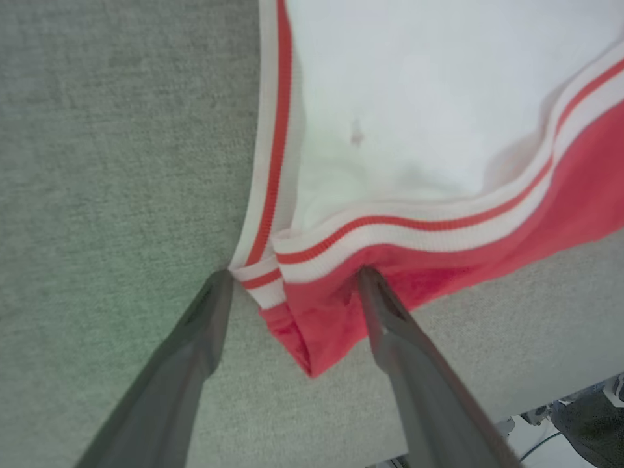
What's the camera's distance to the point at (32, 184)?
8.9cm.
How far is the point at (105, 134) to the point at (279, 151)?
5.1cm.
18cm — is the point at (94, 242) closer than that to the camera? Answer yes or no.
Yes.
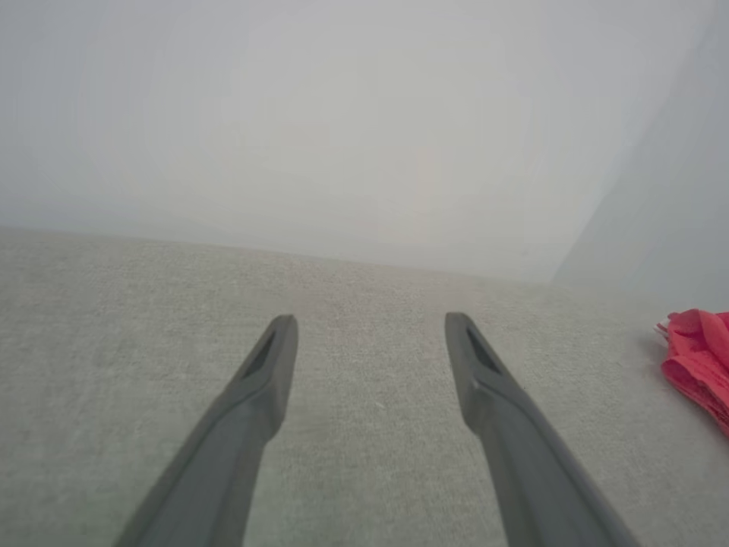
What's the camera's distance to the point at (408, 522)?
15.0cm.
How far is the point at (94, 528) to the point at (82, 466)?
2.6cm.
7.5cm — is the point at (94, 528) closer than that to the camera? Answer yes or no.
No.
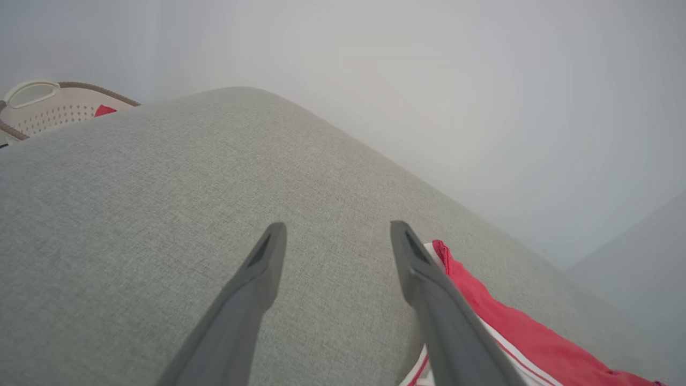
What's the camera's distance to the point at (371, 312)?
22.0cm.
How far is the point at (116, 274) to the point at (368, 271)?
19.4cm.
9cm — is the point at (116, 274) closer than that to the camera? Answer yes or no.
No.
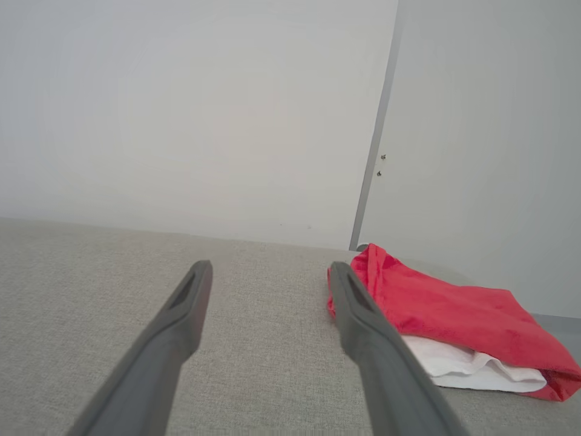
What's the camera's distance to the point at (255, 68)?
57.3cm.
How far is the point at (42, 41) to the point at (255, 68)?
41.9cm.
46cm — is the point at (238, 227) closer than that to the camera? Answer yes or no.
No.
